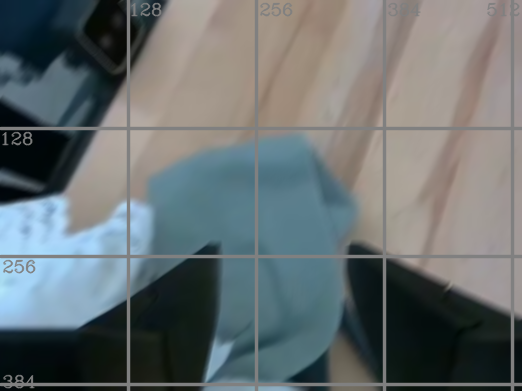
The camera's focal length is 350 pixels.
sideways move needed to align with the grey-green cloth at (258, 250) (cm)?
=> left 0.6
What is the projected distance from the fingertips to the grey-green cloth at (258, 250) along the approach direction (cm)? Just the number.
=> 6.0
